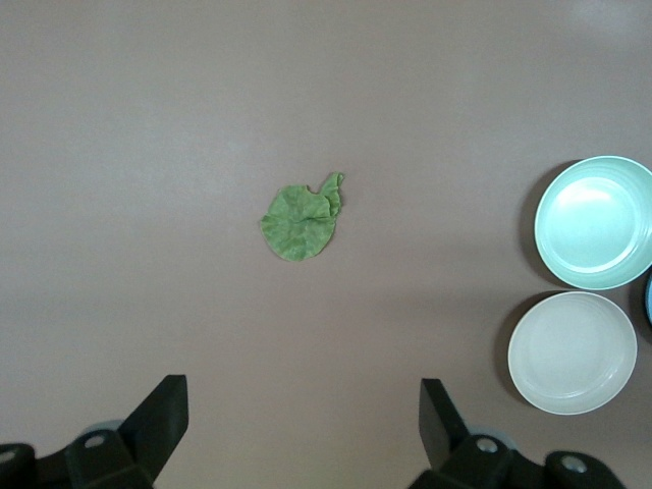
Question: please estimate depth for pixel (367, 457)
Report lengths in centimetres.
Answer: roughly 64.9 cm

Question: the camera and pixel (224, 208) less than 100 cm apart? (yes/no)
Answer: yes

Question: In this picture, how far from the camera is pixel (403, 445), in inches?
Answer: roughly 25.4 in

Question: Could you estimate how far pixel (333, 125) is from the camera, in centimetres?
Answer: roughly 58.3 cm

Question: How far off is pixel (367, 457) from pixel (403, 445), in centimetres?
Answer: roughly 6.4 cm

